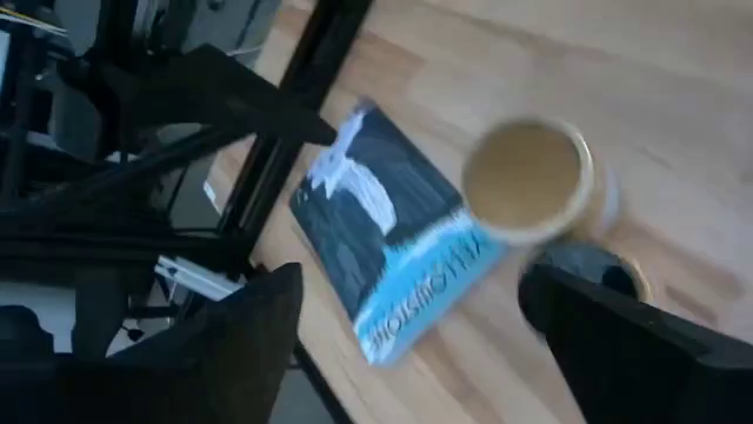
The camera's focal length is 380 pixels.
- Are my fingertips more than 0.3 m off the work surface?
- No.
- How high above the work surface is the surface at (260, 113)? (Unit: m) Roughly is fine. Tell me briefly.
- Measured up from the work surface, the surface at (260, 113) is at 0.20 m.
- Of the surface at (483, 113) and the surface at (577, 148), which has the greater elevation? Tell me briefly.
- The one that's higher is the surface at (577, 148).
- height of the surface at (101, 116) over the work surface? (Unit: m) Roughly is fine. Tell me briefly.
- Relative to the work surface, the height of the surface at (101, 116) is 0.24 m.
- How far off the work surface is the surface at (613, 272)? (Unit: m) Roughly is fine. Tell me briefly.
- The surface at (613, 272) is 0.11 m above the work surface.
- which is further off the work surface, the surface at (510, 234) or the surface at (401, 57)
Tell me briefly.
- The one that's higher is the surface at (510, 234).
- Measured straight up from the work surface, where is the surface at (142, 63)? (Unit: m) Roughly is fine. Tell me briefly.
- Measured up from the work surface, the surface at (142, 63) is at 0.23 m.
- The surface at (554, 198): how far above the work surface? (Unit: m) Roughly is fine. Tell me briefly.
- Relative to the work surface, the height of the surface at (554, 198) is 0.11 m.
